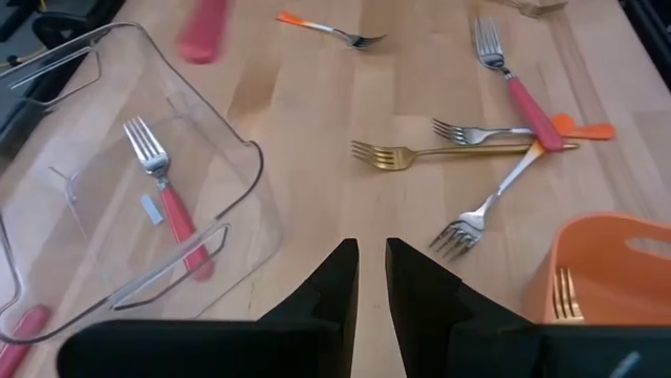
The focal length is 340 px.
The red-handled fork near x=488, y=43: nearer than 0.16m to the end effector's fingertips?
no
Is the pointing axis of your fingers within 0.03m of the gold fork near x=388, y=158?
no
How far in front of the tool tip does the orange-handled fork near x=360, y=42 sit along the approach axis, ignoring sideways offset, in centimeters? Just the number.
37.1
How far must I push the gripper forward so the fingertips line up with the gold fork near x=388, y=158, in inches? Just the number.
8.9
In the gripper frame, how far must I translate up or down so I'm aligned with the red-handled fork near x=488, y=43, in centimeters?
8.5 up
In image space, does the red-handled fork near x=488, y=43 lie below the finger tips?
no
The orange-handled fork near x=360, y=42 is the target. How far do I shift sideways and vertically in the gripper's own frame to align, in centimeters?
1.6 to the right, then 8.7 up
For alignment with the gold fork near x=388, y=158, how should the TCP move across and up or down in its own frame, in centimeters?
3.7 to the right, then 2.6 down
